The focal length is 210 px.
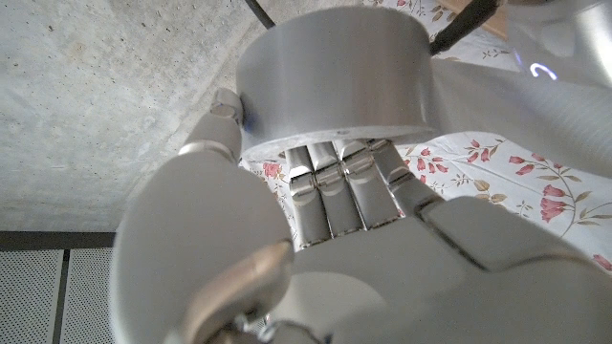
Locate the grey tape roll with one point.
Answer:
(334, 81)

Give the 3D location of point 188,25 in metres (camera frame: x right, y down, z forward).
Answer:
(-0.341, -0.417, 0.613)

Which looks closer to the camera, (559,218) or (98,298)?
(559,218)

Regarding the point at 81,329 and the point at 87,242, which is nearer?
the point at 81,329

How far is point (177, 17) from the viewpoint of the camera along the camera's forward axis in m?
0.588

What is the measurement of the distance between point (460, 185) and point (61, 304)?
134.9cm

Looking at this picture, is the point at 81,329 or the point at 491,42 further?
the point at 81,329

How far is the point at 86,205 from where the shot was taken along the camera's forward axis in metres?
0.869

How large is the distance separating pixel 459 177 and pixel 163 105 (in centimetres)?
89.4

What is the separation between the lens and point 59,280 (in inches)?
32.75

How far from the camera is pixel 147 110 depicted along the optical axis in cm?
72.3

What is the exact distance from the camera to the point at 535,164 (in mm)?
366

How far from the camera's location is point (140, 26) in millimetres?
563

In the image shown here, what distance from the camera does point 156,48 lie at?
0.614 m

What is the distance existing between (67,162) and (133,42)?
0.469 meters

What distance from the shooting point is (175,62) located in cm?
66.2

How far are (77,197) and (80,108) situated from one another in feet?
1.292

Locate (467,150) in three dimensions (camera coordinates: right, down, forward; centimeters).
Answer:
(33.5, -6.1, 44.4)
